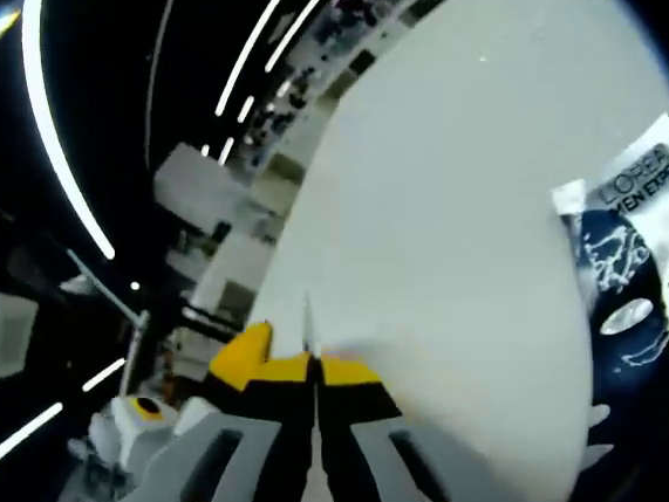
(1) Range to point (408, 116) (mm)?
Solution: Around 255 millimeters
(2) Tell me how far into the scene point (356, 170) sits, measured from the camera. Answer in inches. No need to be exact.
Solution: Around 12 inches
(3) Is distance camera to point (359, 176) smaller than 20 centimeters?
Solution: No
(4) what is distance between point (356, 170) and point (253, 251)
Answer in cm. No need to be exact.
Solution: Around 165 centimeters
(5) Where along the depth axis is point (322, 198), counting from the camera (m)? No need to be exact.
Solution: Around 0.37 meters
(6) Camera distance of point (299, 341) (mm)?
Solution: Around 224 millimeters
